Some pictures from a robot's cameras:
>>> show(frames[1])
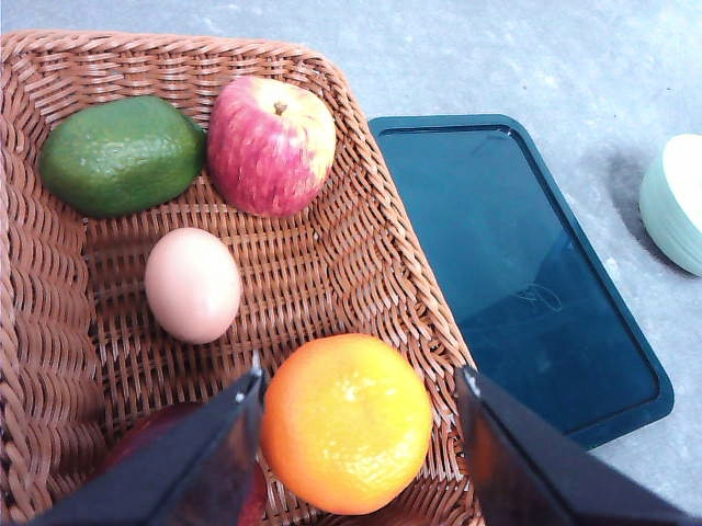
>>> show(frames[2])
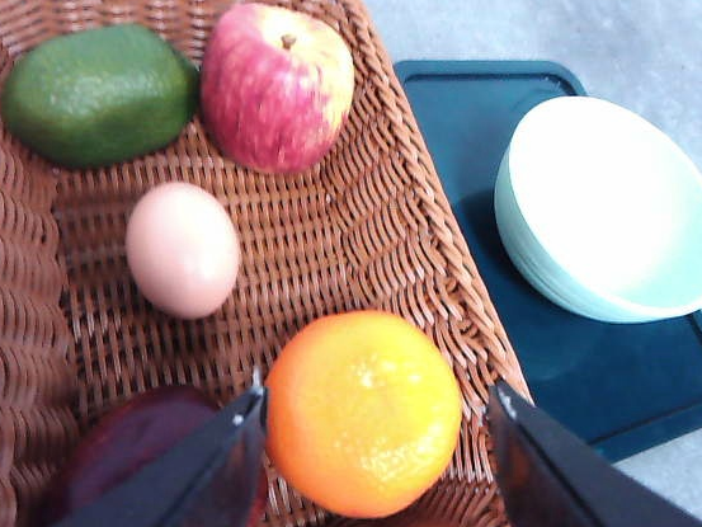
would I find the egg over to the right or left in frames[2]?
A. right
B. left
B
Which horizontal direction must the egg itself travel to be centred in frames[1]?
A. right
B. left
A
